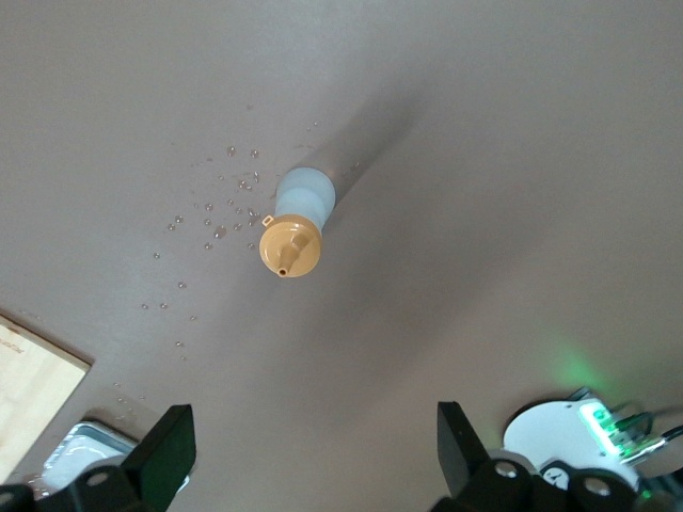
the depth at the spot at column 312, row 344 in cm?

59.6

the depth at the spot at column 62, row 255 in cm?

53.8

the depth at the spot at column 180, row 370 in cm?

62.0

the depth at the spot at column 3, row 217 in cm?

51.4

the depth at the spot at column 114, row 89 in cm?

44.8

